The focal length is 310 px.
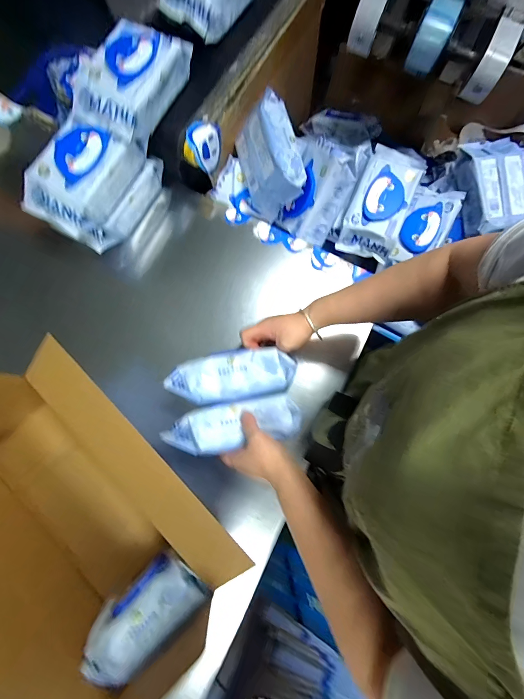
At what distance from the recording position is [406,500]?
192 mm

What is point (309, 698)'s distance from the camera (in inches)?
20.36

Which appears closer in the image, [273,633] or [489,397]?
[489,397]

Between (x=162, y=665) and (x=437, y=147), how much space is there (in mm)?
2031

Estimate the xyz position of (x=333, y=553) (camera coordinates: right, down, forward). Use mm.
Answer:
(78, 221, 339)

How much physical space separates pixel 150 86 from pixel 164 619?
0.809m

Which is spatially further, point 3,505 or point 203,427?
point 3,505

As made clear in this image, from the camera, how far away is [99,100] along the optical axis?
51.1 cm

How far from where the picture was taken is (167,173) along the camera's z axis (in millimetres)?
667

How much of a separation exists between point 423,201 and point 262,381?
52.8cm

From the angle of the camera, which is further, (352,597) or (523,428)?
(352,597)

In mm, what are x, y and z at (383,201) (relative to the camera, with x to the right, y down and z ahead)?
(235, -285, 603)

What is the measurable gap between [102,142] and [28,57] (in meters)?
1.725

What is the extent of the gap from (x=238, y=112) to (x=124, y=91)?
21.1 cm

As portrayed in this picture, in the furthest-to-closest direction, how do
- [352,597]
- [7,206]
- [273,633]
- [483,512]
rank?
[7,206] → [273,633] → [352,597] → [483,512]

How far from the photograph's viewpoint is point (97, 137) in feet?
1.721

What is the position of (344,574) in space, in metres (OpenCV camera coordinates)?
(0.085, 0.235, 0.327)

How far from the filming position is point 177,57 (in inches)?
22.08

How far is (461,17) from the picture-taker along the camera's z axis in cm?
54.6

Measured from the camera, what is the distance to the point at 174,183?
68.7 centimetres

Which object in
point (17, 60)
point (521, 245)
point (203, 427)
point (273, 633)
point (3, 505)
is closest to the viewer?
point (521, 245)

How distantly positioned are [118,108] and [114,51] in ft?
0.320

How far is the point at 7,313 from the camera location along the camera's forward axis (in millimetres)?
842
